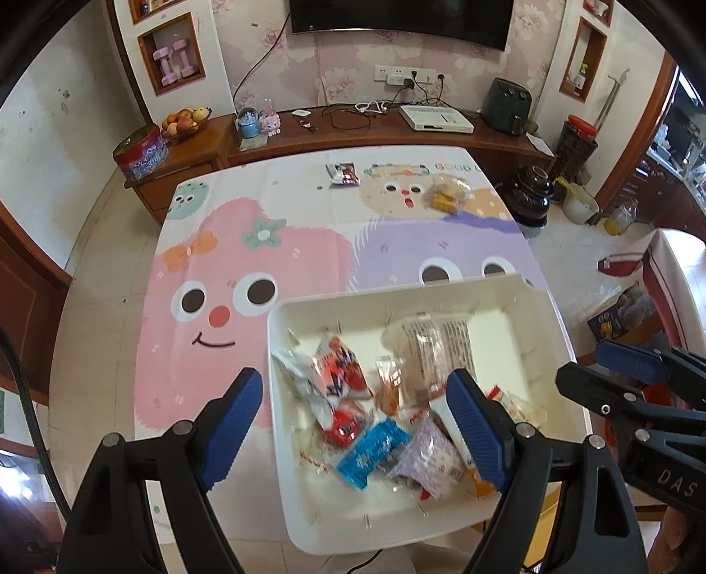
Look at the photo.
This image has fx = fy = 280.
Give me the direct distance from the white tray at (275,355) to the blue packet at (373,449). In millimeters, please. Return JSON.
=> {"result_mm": 133}
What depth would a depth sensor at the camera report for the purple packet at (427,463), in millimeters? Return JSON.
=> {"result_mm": 216}
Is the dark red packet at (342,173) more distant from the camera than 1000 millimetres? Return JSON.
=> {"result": false}
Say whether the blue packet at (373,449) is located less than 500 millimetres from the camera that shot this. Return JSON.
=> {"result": true}
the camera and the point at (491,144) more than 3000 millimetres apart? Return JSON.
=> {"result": false}
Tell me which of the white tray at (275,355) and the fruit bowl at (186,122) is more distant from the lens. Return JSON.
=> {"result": "fruit bowl"}
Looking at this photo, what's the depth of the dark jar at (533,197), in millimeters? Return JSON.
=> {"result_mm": 1122}
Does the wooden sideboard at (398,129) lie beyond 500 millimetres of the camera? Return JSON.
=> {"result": true}
